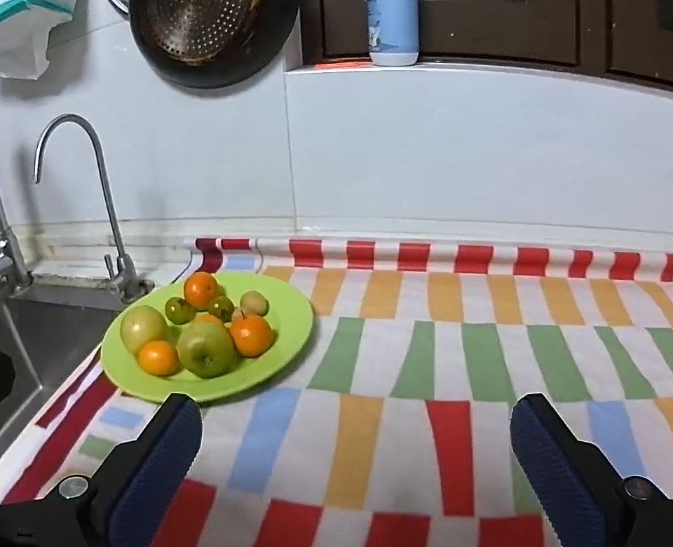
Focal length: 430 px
Input: Estimate the distance between the camera and the spot at x=604, y=2. Answer in cm. Just the number.
Output: 40.3
Input: Find the distance between the spot at x=436, y=350 and the spot at x=604, y=2. Answer in cm. Just the number.
Output: 50.0
Input: How far off is the spot at x=134, y=291 from whoever took this picture (cm)? Just the number.
Output: 54.9
Input: Looking at this photo, is the spot at x=436, y=350 or the spot at x=353, y=167 farther from where the picture was taken?
Output: spot at x=353, y=167
Input: Taking the spot at x=74, y=506 as the reference, how far behind it is the spot at x=668, y=90 in depth (cm)? Just the number.
Output: 36.1
Input: Could you estimate how far the spot at x=642, y=265 is from the camera (cm)? Just the number.
Output: 46.6
